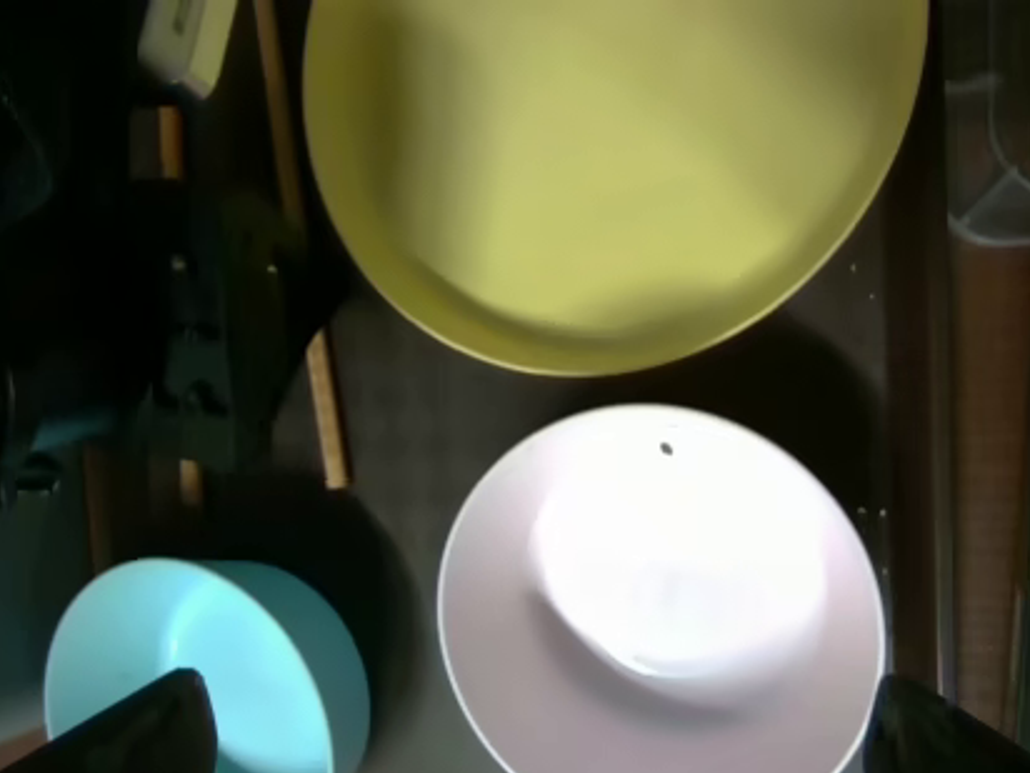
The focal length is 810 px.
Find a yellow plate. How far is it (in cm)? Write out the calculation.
Position in the image: (601, 161)
Opposite edges: (321, 187), (878, 187)
Apparent span = 878 - 321 = 557 px
Real span ≈ 17.0 cm
Depth = focal length · real span / apparent span = 810 · 17.0 / 557 = 24.7 cm
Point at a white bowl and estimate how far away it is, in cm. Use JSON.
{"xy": [663, 634], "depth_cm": 26.0}
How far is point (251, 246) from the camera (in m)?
0.192
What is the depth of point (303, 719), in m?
0.308
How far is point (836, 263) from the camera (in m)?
0.236
